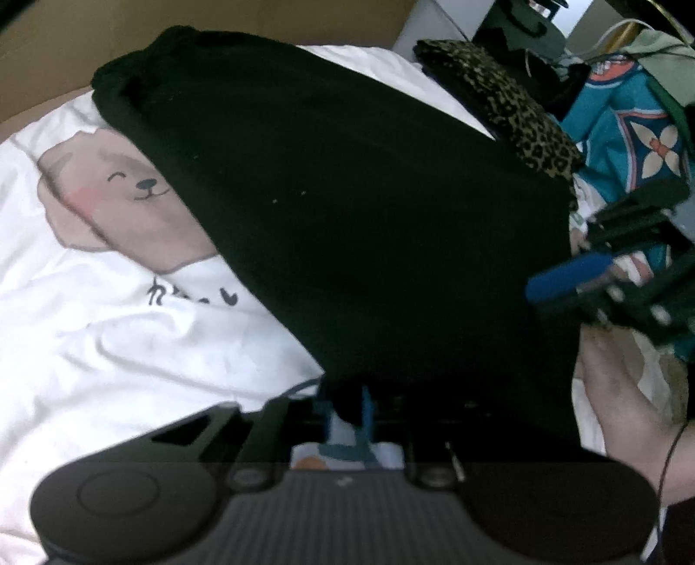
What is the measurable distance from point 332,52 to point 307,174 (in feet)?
1.00

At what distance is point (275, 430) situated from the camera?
0.265 feet

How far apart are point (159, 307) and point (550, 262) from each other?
342 millimetres

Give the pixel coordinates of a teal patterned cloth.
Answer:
[629,130]

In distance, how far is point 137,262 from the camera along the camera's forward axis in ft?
0.57

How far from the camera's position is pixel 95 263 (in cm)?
16.5

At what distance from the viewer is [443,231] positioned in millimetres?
249

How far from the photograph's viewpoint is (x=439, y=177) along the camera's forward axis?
276mm

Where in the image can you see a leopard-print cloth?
[513, 108]

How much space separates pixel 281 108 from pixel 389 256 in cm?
17.3

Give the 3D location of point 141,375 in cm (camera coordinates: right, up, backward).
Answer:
(-11.5, -4.4, -15.1)

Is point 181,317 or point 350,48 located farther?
point 350,48

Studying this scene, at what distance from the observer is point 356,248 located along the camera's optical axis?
222 millimetres

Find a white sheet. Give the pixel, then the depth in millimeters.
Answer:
(108, 347), 151 millimeters

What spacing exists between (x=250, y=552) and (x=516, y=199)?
0.36 meters

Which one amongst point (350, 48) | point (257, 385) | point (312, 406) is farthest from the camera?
point (350, 48)

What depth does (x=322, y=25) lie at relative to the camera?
13.21 inches

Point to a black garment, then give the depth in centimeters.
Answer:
(369, 217), 23.2 centimeters

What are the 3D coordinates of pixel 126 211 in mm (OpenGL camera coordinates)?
(-154, 62, -180)

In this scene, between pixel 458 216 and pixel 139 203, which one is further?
pixel 458 216

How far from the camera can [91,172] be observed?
181 mm
